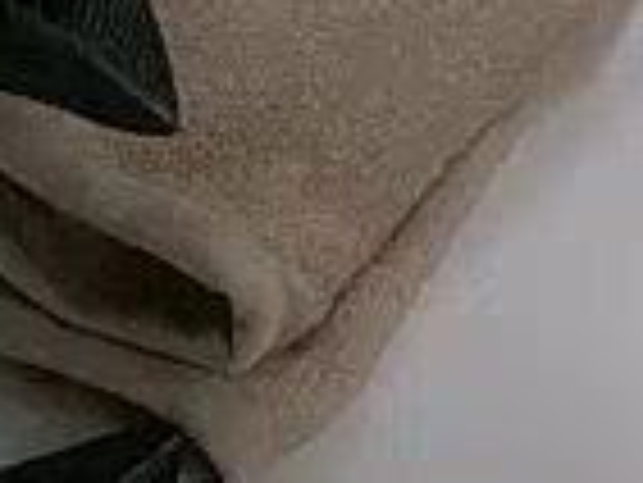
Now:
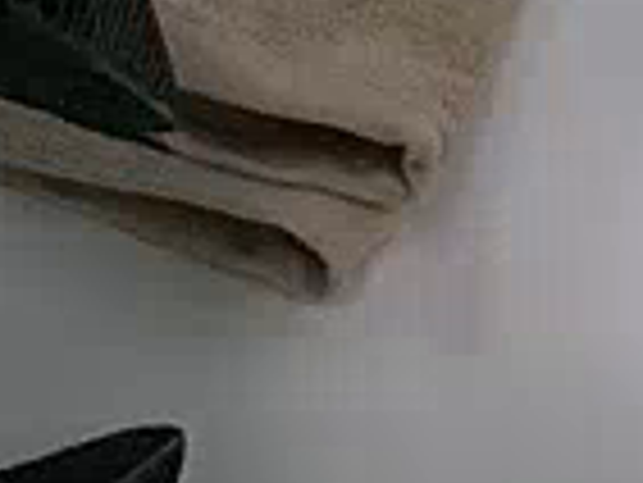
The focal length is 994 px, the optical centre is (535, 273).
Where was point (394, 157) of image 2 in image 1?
moved
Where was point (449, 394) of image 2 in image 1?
out of view
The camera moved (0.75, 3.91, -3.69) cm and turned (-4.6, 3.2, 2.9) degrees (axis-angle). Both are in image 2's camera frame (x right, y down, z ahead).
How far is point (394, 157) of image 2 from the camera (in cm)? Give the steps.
In image 1: it moved, so can't triangulate
Estimated depth: about 26.5 cm
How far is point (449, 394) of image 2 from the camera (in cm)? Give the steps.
In image 1: out of view, so can't triangulate
Estimated depth: about 23.6 cm
